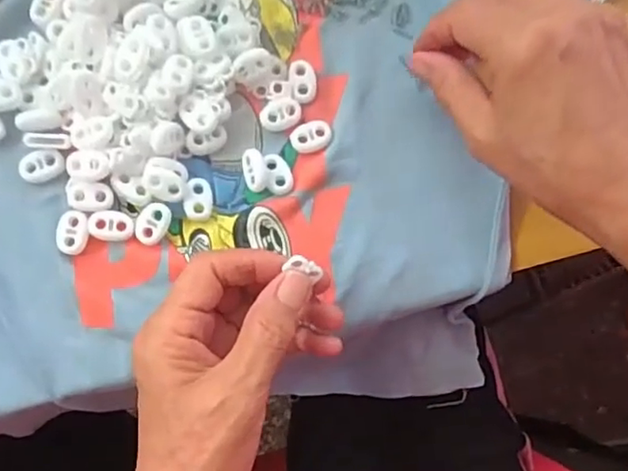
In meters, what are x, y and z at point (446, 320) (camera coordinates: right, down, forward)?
(0.081, 0.053, 0.366)

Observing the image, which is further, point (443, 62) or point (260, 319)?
point (443, 62)

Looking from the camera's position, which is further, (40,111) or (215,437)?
(40,111)

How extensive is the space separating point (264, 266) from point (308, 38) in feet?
0.467

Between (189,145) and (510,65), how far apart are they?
0.159 m

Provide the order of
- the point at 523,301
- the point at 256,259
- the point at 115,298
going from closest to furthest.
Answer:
the point at 256,259
the point at 115,298
the point at 523,301

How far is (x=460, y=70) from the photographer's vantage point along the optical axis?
0.989ft

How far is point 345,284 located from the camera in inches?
12.67

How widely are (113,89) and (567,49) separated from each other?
210 millimetres

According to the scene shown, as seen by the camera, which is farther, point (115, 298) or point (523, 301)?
point (523, 301)

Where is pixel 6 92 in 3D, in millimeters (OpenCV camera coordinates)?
(-154, -71, 301)

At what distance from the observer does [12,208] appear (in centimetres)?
30.3

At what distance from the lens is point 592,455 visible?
724mm

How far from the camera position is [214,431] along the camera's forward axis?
236 mm

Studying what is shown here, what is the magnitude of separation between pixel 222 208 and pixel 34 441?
0.469 metres

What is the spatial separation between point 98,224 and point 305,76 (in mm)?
136

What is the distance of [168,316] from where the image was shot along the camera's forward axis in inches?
9.99

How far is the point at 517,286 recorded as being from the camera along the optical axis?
559mm

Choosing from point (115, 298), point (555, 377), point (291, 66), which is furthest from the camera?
point (555, 377)

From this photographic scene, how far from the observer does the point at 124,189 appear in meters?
0.307

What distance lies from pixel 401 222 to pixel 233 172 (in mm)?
96

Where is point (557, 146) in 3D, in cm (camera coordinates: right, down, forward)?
(10.2, -3.7, 25.9)

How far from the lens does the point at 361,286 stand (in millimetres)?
324
